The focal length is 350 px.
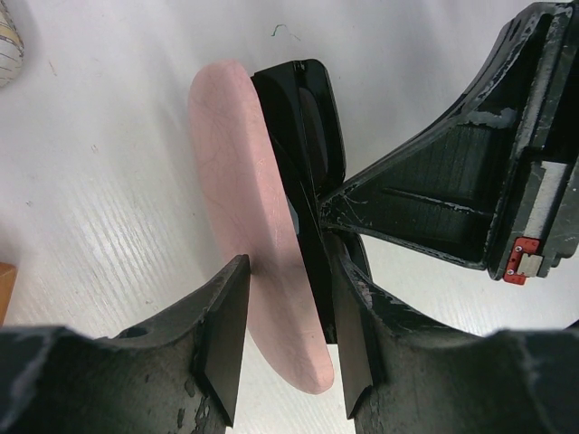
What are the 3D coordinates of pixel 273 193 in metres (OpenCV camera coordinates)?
(-0.008, -0.009, 0.136)

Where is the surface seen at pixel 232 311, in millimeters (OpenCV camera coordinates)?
(-18, 28, 102)

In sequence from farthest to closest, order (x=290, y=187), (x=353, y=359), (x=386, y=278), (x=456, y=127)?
(x=386, y=278) > (x=290, y=187) > (x=456, y=127) > (x=353, y=359)

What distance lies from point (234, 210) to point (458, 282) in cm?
19.6

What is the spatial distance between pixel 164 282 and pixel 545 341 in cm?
20.2

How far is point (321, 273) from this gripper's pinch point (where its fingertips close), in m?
0.02

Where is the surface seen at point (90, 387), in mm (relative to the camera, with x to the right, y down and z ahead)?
(-22, 19, 38)

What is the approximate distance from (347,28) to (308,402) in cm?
24.9

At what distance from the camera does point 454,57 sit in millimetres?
245

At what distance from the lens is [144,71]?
0.625ft

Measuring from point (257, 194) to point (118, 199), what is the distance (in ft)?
0.33

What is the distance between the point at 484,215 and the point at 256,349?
0.518 ft

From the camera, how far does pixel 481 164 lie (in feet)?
0.46

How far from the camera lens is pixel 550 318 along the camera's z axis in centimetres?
30.1

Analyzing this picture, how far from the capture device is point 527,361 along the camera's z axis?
0.03 m

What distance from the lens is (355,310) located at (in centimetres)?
9.0

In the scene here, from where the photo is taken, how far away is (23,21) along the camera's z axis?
0.567ft

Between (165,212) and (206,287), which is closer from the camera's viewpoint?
(206,287)

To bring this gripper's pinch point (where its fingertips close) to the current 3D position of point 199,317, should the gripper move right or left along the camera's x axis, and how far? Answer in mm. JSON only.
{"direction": "left", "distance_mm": 20}

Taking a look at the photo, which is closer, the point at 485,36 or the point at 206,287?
the point at 206,287

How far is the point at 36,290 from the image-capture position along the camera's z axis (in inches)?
7.36

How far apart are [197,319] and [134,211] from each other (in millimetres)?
138

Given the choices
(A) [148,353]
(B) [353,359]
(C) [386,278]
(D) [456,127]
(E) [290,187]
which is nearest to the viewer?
(A) [148,353]

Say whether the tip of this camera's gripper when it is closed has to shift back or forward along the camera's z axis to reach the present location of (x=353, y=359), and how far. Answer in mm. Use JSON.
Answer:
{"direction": "back", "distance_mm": 55}

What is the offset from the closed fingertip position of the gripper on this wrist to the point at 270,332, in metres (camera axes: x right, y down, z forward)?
(-0.009, 0.034, 0.013)

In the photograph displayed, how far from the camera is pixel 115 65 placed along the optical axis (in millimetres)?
186

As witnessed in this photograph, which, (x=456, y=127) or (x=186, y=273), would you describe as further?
(x=186, y=273)
